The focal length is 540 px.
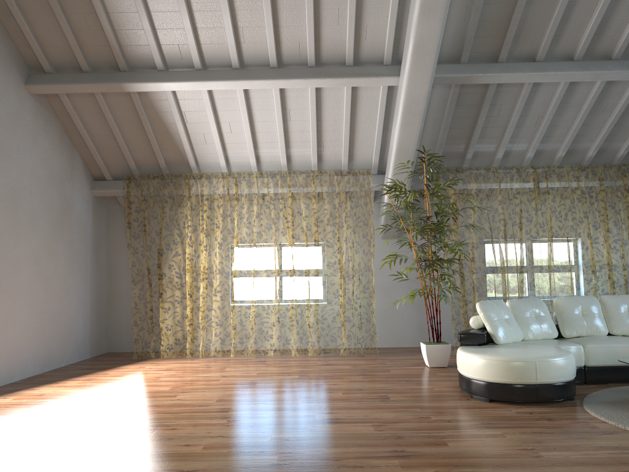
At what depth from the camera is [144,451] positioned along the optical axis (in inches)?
128

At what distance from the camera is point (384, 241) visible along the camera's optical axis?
27.6ft

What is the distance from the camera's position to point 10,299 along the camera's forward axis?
574 centimetres

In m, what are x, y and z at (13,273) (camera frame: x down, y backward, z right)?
(0.40, -5.81, -3.21)

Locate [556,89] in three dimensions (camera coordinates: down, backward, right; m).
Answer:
(-1.77, -6.58, 2.93)

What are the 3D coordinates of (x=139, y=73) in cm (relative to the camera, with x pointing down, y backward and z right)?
(-184, -616, -198)

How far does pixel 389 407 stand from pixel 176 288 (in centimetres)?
1296

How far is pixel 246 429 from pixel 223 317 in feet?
39.3

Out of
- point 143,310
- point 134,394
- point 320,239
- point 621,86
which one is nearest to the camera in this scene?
point 134,394

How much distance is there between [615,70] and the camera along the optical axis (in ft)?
19.8

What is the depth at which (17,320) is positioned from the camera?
5.88 meters

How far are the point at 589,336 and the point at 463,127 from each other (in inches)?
121

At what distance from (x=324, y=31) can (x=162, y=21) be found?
1.71 m

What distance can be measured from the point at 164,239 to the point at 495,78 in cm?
1265

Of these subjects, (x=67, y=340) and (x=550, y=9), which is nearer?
(x=550, y=9)

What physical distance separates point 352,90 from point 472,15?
1.59 meters

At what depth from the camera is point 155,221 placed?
55.7 ft

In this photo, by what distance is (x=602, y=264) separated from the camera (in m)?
12.1

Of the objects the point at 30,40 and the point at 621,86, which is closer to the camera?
the point at 30,40

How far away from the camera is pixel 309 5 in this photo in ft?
18.0

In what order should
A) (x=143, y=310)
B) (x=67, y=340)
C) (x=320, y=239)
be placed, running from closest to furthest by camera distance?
1. (x=67, y=340)
2. (x=320, y=239)
3. (x=143, y=310)

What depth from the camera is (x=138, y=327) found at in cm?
1659
